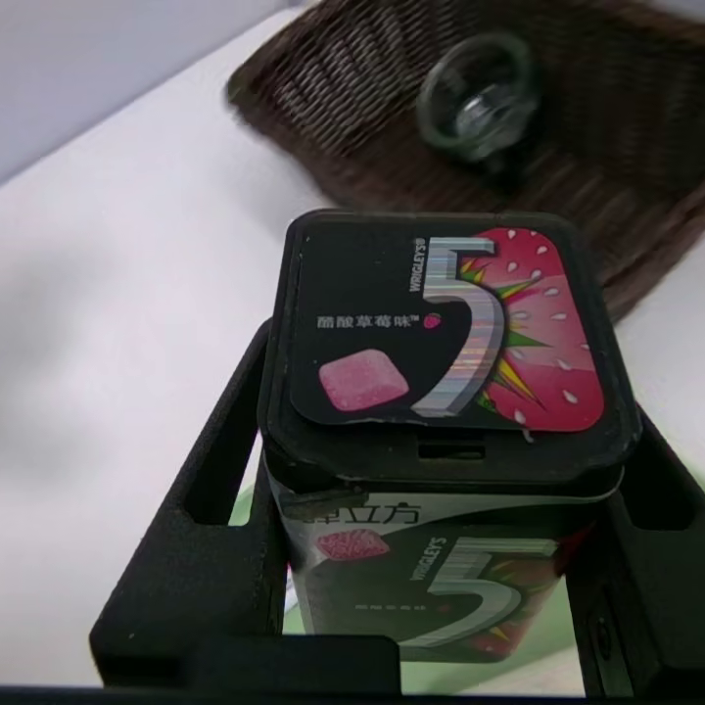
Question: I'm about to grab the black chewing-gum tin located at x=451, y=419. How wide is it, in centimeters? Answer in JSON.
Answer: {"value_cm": 4.8}

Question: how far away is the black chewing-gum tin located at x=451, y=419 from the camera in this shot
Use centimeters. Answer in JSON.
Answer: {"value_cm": 8.1}

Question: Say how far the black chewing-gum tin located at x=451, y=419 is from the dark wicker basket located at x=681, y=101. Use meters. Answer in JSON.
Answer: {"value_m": 0.347}

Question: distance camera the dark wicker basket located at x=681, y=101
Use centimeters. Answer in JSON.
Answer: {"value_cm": 34.7}

